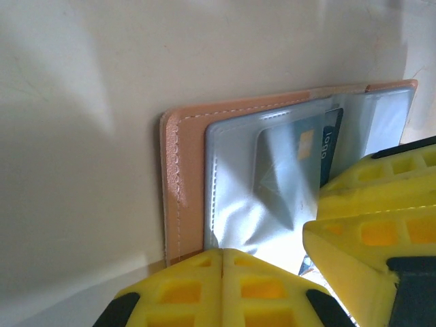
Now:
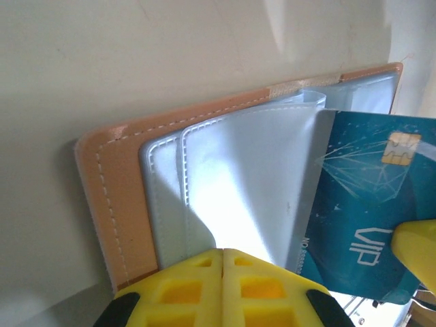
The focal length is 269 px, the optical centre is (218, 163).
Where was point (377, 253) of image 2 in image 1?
hidden
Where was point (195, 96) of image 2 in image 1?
[254, 92]
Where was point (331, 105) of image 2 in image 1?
[358, 112]
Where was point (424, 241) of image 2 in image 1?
out of view
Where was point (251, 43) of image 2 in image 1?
[300, 49]
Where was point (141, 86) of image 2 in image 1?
[217, 80]
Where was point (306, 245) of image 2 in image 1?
hidden
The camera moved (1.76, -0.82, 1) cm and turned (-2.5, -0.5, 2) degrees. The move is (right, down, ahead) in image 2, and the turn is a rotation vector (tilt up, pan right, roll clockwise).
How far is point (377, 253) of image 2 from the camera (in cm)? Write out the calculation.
Same point in image 1: hidden, so can't triangulate
Depth ≈ 11.7 cm
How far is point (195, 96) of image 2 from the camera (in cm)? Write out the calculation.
Same point in image 1: (254, 92)
Lens distortion: small
Corrected for the turn = (254, 92) rotated by (2.5, 0.5, -2) degrees = (254, 78)
Shift in x = 254 - 195 = 59 px
Pixels from centre = 254 - 218 = 36 px
Depth = (focal length × move right - pixels from centre × move ahead) / shift = (269 × 1.76 - 36 × 1) / 59 = (473.44 - 36) / 59 = 437.44 / 59 = 7.4 cm
